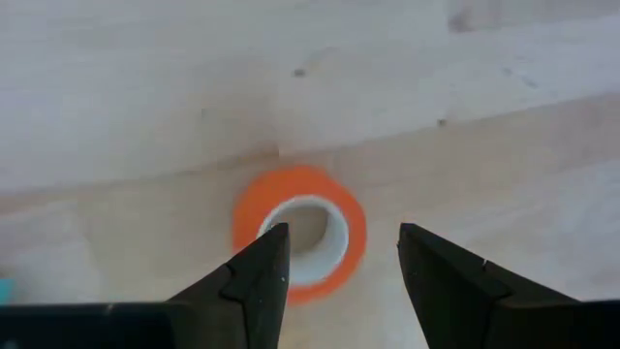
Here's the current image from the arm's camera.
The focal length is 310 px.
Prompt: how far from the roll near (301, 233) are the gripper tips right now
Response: 0.058m

